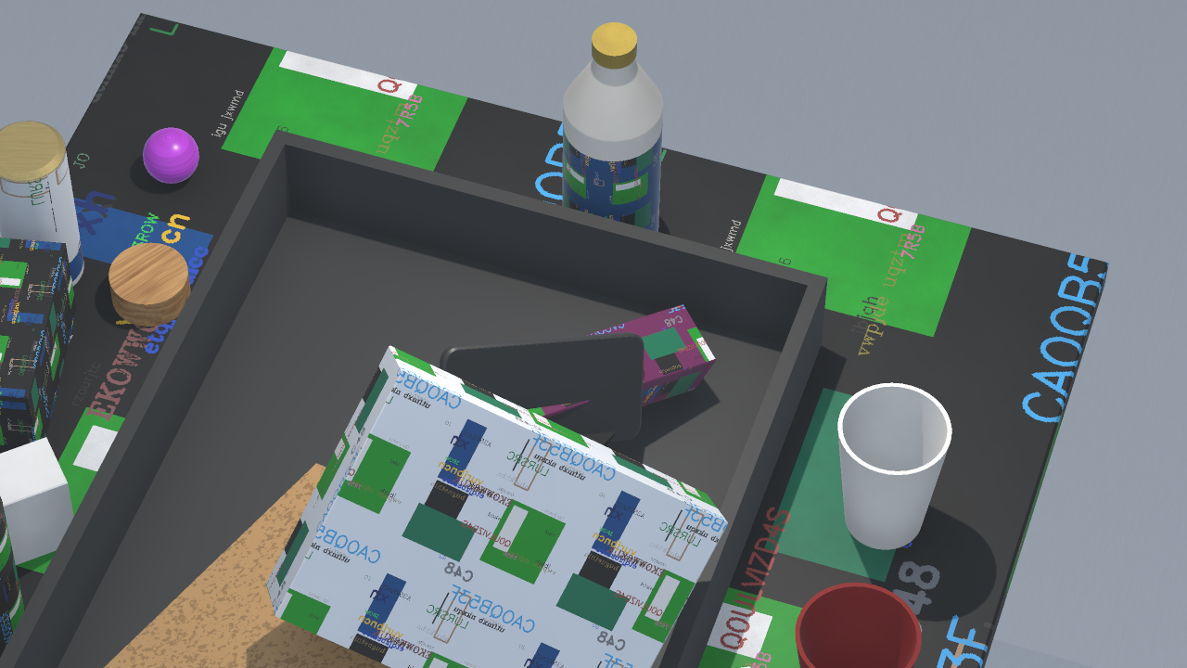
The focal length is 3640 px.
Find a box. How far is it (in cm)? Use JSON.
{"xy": [488, 536], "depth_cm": 219.6}
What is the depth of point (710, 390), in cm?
248.7
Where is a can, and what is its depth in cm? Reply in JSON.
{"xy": [38, 189], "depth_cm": 244.0}
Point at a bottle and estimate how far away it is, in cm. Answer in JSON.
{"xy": [613, 134], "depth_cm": 243.1}
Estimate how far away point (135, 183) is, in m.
2.599
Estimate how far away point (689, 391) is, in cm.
248.7
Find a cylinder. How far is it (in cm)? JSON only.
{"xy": [149, 284], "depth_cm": 251.1}
